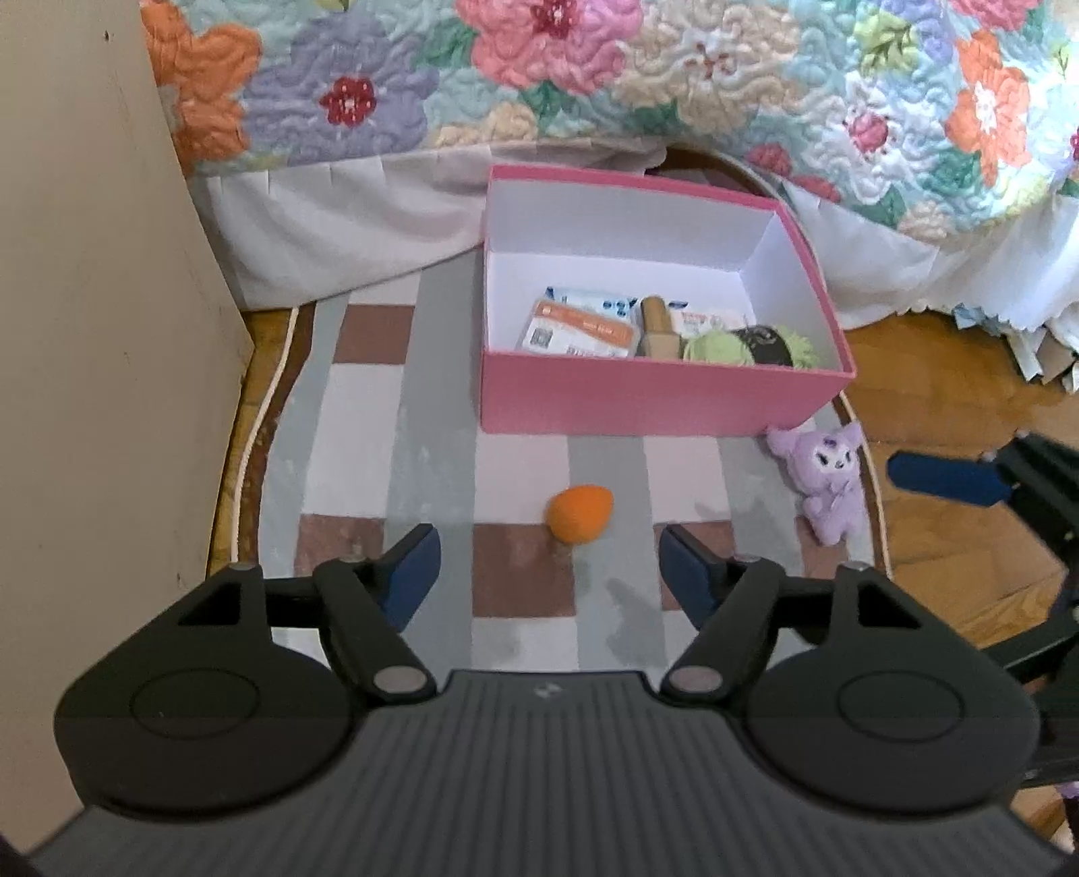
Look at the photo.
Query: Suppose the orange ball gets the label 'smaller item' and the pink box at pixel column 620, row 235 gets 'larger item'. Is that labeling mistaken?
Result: no
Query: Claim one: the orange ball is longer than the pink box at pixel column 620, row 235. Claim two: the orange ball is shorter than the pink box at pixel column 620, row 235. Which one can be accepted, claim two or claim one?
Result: claim two
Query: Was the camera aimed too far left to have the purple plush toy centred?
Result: yes
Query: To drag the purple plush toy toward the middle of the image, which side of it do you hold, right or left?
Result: left
